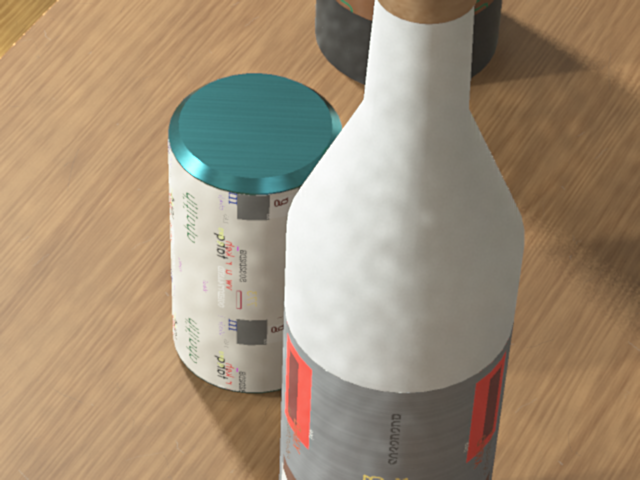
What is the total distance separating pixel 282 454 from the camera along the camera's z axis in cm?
77.3

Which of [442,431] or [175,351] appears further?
[175,351]

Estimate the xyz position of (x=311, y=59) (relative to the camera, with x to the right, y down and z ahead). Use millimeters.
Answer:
(-4, -85, 1039)

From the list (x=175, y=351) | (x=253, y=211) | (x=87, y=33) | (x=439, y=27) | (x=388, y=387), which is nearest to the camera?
(x=439, y=27)

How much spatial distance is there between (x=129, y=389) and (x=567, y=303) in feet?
0.624

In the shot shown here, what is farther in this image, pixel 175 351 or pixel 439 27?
pixel 175 351

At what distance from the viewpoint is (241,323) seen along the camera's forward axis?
85.9 cm

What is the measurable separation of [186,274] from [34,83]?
202 millimetres

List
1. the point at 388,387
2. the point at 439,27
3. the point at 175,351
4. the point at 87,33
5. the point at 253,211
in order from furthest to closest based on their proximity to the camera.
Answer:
the point at 87,33 > the point at 175,351 > the point at 253,211 > the point at 388,387 > the point at 439,27

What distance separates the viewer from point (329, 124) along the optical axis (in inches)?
32.62

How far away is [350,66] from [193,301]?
0.664ft

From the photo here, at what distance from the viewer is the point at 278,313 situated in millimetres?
857

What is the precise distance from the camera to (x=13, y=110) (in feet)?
3.306

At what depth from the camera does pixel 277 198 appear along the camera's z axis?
811 mm

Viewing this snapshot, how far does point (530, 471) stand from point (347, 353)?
200mm

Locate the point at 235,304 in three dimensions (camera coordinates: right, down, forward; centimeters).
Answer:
(-3.3, 2.5, 85.2)

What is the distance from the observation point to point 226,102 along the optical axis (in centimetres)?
83.5

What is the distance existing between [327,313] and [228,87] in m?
0.177

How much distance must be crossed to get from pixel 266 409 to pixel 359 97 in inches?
7.59

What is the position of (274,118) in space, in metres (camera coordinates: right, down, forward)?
(-0.017, -0.046, 0.830)

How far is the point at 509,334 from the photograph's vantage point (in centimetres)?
71.8

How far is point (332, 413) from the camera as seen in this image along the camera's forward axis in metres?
0.720

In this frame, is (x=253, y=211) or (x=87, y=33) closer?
(x=253, y=211)
